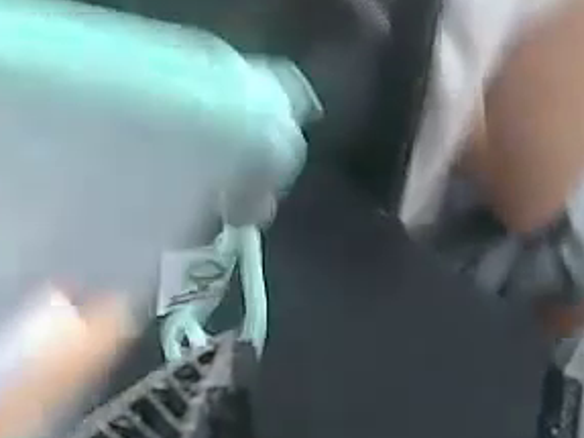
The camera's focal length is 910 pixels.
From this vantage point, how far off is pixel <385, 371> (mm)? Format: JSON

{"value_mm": 432}

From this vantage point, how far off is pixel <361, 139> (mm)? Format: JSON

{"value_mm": 552}

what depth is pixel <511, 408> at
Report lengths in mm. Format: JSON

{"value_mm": 439}

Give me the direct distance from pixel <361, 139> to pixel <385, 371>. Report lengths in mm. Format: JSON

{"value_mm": 170}

